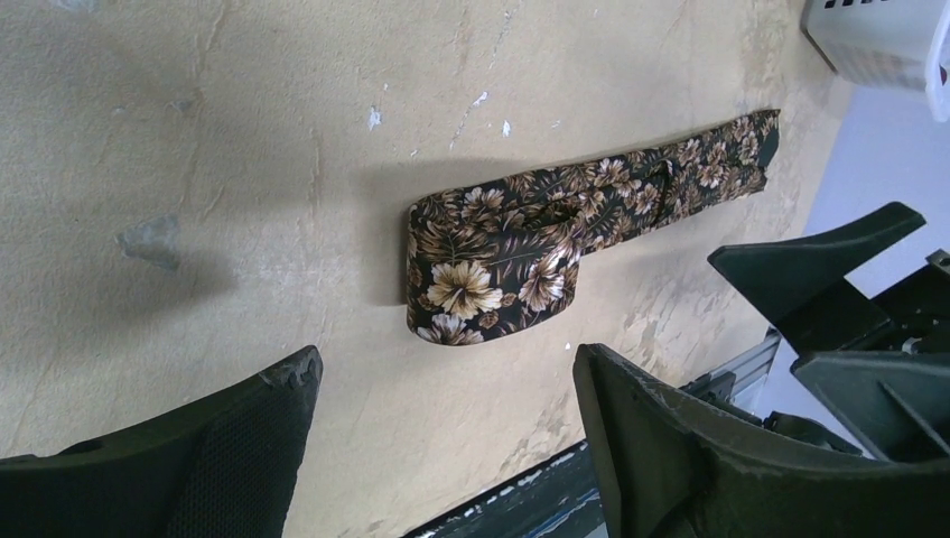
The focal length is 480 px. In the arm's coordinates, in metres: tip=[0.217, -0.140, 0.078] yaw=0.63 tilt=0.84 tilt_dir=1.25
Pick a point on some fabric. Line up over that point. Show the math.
Fabric: pixel (503, 234)
Spot straight below the gripper: (346, 287)
Error right in the image ≈ 0.046 m
Error up in the image ≈ 0.023 m
Image right, in the arm's axes = (cos(yaw), sin(yaw)) = (cos(0.63), sin(0.63)) = (0.808, 0.589)
Image up, in the arm's axes = (-sin(yaw), cos(yaw)) = (-0.589, 0.808)
Move = error right × image right + error up × image up = 0.046 × (0.808, 0.589) + 0.023 × (-0.589, 0.808) = (0.024, 0.046) m
Goal = tip + move = (0.217, -0.140) + (0.024, 0.046) = (0.241, -0.094) m
Length of the move = √(0.024² + 0.046²) = 0.052 m
Lined up already (within 0.02 m)? 0.052 ≥ 0.02, so no
